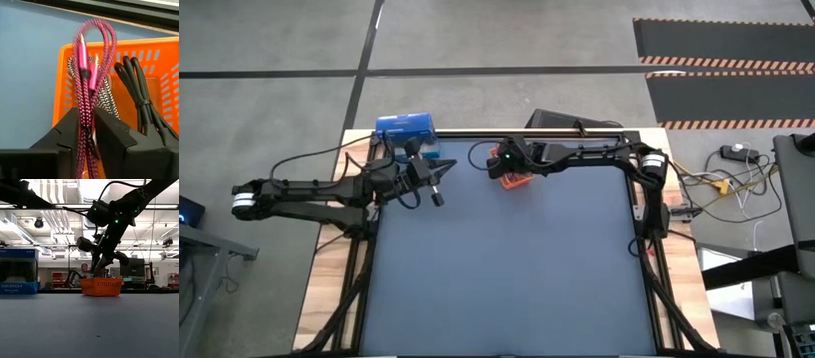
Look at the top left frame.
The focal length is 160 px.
According to the wrist camera, the small orange tray at (174,64) sits relative to the claw's center line at 2.4 centimetres up.
In the photo, the small orange tray at (174,64) is found to the right of the gripper.
The small orange tray at (174,64) lies ahead of the gripper tips, along the gripper axis, by 5.1 centimetres.
